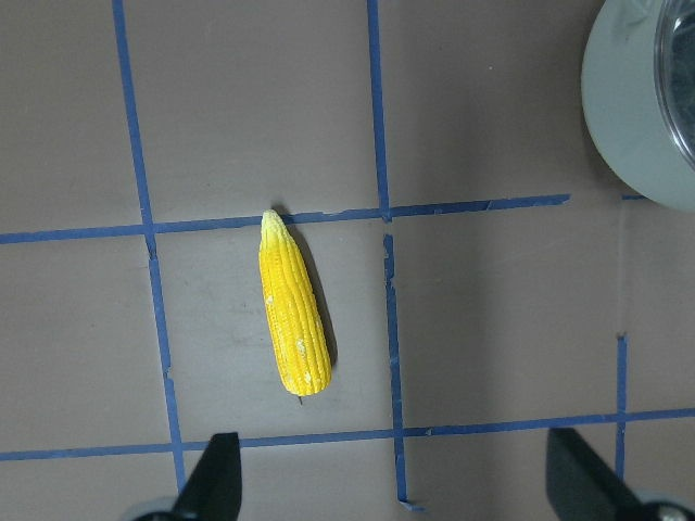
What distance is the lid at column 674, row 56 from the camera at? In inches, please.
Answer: Approximately 14.4 inches.
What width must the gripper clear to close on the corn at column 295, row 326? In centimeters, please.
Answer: roughly 4.8 centimeters
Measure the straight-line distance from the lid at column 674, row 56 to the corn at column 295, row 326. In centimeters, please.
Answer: Somewhere around 38.5 centimeters.
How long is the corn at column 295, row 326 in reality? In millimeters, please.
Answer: 190 millimeters or so.
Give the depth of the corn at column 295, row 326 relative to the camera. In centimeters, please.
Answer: Maybe 49.6 centimeters.
